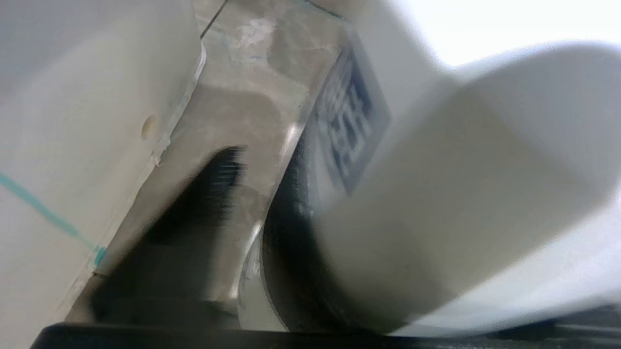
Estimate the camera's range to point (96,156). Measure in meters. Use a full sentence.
In this image, the depth of point (96,156) is roughly 0.176m.
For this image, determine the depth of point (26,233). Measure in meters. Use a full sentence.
Point (26,233) appears at a camera distance of 0.135m.
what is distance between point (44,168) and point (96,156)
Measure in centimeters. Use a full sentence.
The direct distance between point (44,168) and point (96,156) works out to 4.0cm.
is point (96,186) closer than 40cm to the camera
Yes
